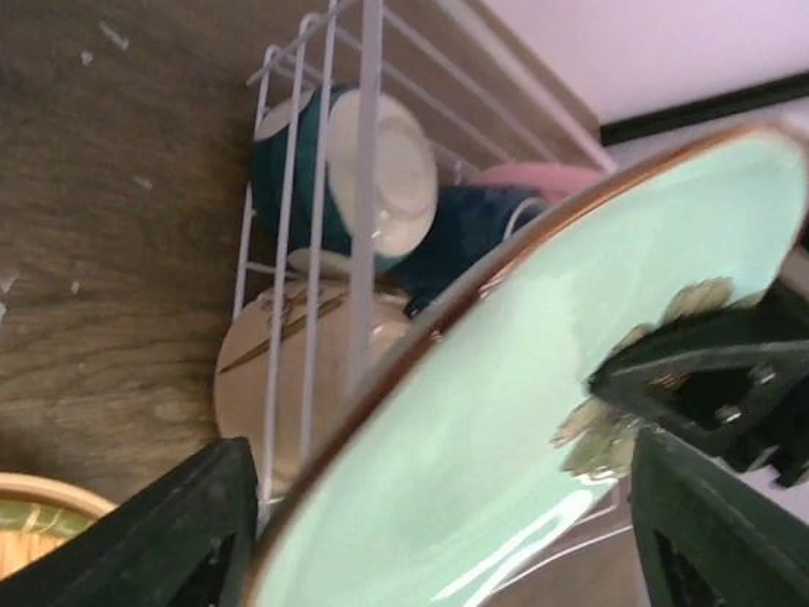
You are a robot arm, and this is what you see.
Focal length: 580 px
- The dark blue mug seen at column 478, row 217, left or right of the fingertips, and how much?
A: 0.02 m right
B: 0.02 m left
- A
- Give the along-axis distance from the fingertip plane to the dark blue mug seen at column 478, row 217.
A: 0.42 m
B: 0.66 m
C: 0.26 m
D: 1.05 m
- C
